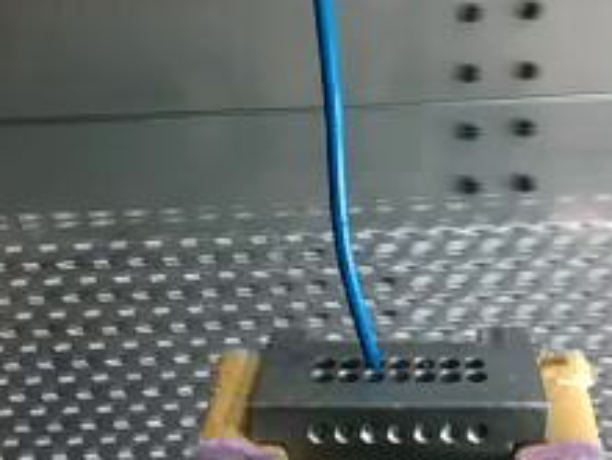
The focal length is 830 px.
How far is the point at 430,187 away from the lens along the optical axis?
0.46 m

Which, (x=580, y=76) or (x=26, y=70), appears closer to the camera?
(x=580, y=76)

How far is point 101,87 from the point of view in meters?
0.47

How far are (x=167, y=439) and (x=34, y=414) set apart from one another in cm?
8.0

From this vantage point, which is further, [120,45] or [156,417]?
[156,417]

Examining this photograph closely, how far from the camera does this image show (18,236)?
19.37 inches

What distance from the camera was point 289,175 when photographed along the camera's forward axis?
1.523ft

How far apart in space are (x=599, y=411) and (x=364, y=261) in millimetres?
166

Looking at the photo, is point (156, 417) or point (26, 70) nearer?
point (26, 70)

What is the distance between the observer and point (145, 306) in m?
0.49

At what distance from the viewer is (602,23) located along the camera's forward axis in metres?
0.42

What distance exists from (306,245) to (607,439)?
8.39 inches

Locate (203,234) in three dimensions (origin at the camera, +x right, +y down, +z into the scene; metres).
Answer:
(-0.057, 0.003, 0.478)

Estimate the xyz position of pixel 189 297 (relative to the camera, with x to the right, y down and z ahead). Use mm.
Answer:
(-67, 39, 488)

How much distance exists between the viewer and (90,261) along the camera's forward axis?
0.49 m

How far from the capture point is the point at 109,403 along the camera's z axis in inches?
20.12

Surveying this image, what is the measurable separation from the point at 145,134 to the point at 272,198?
7.7 centimetres
